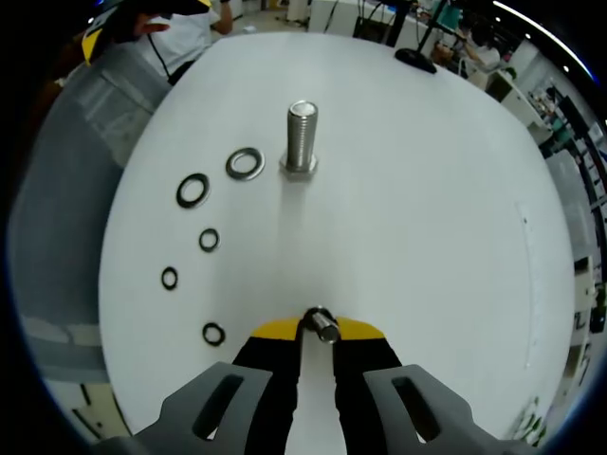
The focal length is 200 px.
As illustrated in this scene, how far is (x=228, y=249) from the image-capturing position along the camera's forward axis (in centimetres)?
14.0

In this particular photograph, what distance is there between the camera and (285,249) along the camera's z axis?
14.5 centimetres

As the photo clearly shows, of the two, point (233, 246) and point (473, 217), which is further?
point (473, 217)

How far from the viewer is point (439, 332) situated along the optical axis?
0.13 metres

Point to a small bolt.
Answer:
[322,324]

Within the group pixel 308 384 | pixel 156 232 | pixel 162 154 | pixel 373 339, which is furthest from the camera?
pixel 162 154

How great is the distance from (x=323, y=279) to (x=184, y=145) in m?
0.19

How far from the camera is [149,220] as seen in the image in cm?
14.0

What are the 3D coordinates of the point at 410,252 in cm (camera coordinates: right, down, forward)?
(8.2, 1.8, 15.3)

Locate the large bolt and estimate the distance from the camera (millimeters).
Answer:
[302, 137], 120 millimeters

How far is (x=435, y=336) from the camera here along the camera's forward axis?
13.2 centimetres

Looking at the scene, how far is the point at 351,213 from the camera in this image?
0.16 m

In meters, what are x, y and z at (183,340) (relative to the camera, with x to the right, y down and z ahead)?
(-0.098, 0.084, 0.114)

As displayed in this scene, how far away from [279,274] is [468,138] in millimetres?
336

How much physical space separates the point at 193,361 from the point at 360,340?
0.419 feet

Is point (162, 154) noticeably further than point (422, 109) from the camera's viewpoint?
No

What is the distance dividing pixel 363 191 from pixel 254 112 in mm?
146

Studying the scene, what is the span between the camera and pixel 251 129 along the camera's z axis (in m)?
0.18

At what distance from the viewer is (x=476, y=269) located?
0.15m
